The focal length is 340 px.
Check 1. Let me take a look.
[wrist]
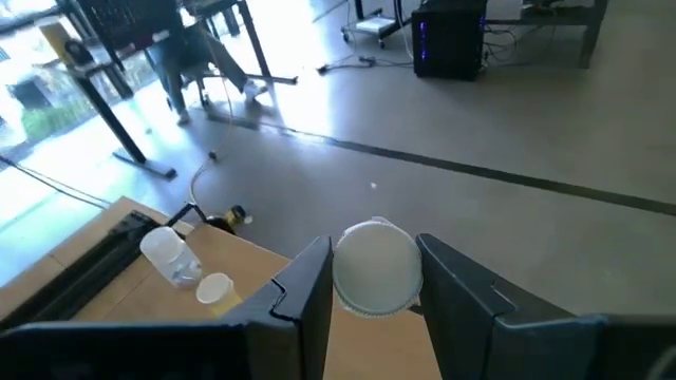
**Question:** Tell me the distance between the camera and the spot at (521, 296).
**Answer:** 0.07 m.

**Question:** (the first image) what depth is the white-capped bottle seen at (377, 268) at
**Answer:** 0.10 m.

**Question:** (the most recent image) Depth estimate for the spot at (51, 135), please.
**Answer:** 2.77 m.

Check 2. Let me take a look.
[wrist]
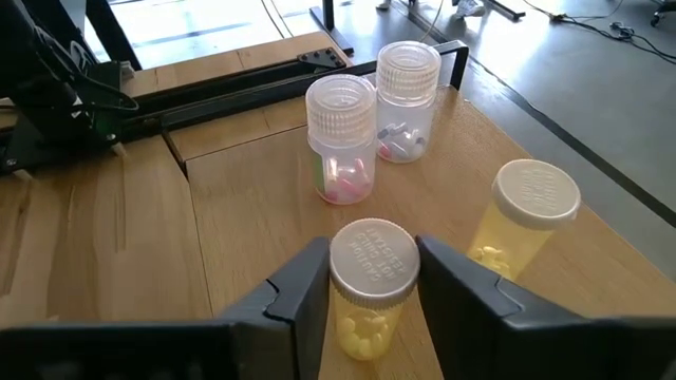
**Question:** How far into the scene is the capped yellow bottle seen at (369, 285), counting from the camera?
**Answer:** 0.09 m.

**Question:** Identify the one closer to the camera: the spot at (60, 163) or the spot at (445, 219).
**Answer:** The spot at (445, 219).

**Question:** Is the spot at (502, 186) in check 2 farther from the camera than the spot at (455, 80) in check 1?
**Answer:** No.

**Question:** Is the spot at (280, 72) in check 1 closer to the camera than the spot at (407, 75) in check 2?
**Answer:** No.

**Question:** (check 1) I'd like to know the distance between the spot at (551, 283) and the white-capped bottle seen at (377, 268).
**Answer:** 1.48 m.

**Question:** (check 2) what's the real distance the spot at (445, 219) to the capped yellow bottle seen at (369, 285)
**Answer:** 0.11 m.

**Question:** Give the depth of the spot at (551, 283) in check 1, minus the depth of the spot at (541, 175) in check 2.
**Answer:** 1.19 m.

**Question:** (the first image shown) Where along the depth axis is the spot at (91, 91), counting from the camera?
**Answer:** 1.93 m.

